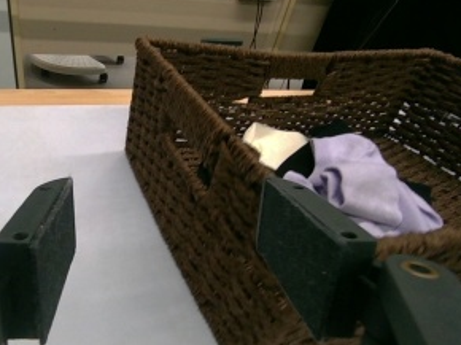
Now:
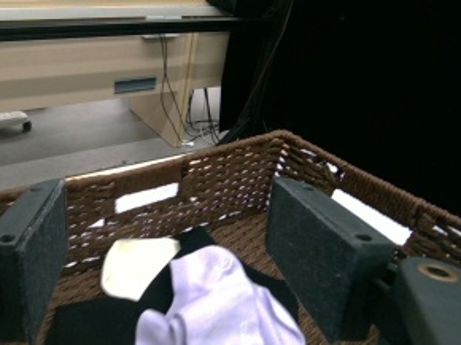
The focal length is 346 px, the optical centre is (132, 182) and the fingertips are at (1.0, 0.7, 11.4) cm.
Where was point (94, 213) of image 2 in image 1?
[244, 89]
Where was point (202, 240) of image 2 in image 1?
[341, 130]
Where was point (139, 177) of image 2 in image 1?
[291, 61]
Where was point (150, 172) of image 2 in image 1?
[302, 59]
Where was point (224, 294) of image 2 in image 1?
[370, 166]
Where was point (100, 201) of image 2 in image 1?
[252, 77]
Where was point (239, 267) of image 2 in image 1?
[379, 155]
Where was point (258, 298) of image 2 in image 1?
[397, 180]
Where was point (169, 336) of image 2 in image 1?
[316, 188]
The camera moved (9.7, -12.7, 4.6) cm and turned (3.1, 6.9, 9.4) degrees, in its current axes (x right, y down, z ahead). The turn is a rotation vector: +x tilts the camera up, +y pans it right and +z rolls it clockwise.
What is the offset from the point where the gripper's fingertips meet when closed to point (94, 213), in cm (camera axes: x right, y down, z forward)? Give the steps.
Same point in image 1: (244, 89)
Lens distortion: small
Corrected for the turn = (244, 89) rotated by (-3.1, -6.9, -9.4) degrees = (184, 98)
Parallax in y = 98 - 213 = -115 px
Pixels from centre = 98 - 182 = -84 px
Depth = (focal length · move down - pixels from centre · move ahead) / parallax = (346 · (-12.7) - (-84) · 4.6) / (-115) = (-4394.2 - (-386.4)) / (-115) = -4007.8 / (-115) = 34.9 cm
Right of the camera = (x - centre x) · depth / focal length = (94 - 132) · 34.9 / 346 = -3.8 cm
Down from the camera = (y - centre y) · depth / focal length = (213 - 182) · 34.9 / 346 = 3.1 cm
Offset = (right, down, depth) - fingertips = (-3.8, 3.1, 34.9) - (1.0, 0.7, 11.4) = (-4.8, 2.4, 23.5) cm
Between the fingers? no
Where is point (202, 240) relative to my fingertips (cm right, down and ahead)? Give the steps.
Same point in image 1: (341, 130)
Lens distortion: small
Corrected for the turn = (341, 130) rotated by (-3.1, -6.9, -9.4) degrees = (278, 124)
Parallax in y = 124 - 240 = -116 px
Pixels from centre = 124 - 182 = -58 px
Depth = (focal length · move down - pixels from centre · move ahead) / parallax = (346 · (-12.7) - (-58) · 4.6) / (-116) = (-4394.2 - (-266.8)) / (-116) = -4127.4 / (-116) = 35.6 cm
Right of the camera = (x - centre x) · depth / focal length = (202 - 132) · 35.6 / 346 = 7.2 cm
Down from the camera = (y - centre y) · depth / focal length = (240 - 182) · 35.6 / 346 = 6.0 cm
Offset = (right, down, depth) - fingertips = (7.2, 6.0, 35.6) - (1.0, 0.7, 11.4) = (6.2, 5.3, 24.2) cm
Between the fingers? no
